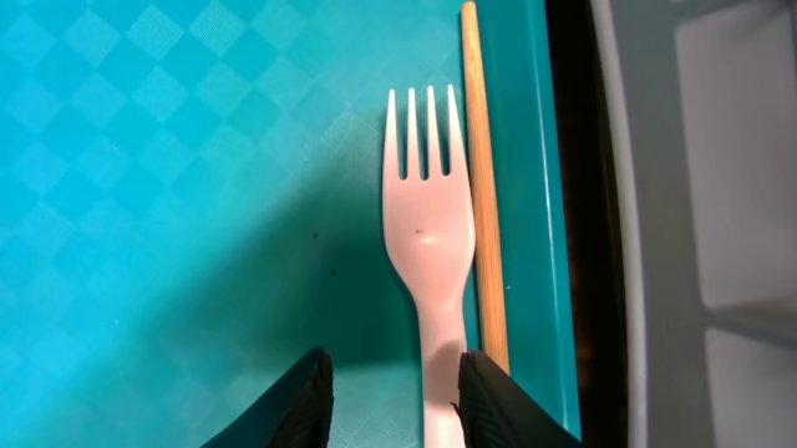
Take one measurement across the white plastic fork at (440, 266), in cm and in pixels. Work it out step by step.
Actual size ≈ 2.1 cm
Edges: (396, 268), (470, 266)
Apparent size = √((470 - 396)² + (268 - 266)²) = 74 px
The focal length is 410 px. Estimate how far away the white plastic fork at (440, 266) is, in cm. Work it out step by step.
Depth = focal length · actual size / apparent size = 410 · 2.1 / 74 = 11.6 cm
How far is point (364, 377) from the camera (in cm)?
11.8
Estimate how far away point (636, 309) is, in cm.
9.2
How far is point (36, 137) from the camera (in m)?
0.116
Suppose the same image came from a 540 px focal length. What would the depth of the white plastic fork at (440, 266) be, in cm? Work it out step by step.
Depth = focal length · actual size / apparent size = 540 · 2.1 / 74 = 15.3 cm
